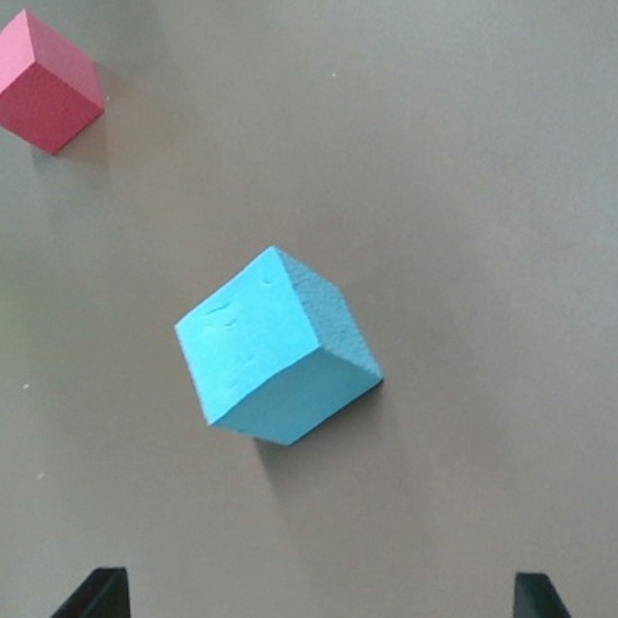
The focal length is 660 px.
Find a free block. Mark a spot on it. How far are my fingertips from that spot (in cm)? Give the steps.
Where the fingertips would meet: pixel (327, 586), depth ≈ 16.4 cm
Free block: pixel (274, 346), depth ≈ 27.9 cm
Ahead = object depth − fingertip depth = 27.9 − 16.4 = 11.5 cm
Right of the fingertips ≈ -3.0 cm
Down from the fingertips ≈ -6.1 cm
Straight-line distance = √(ahead² + right² + down²) = √(11.5² + (-3.0)² + (-6.1)²) = 13.4 cm
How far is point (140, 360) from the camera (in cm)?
40.3
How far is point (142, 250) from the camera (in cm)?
43.0
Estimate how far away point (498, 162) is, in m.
0.324
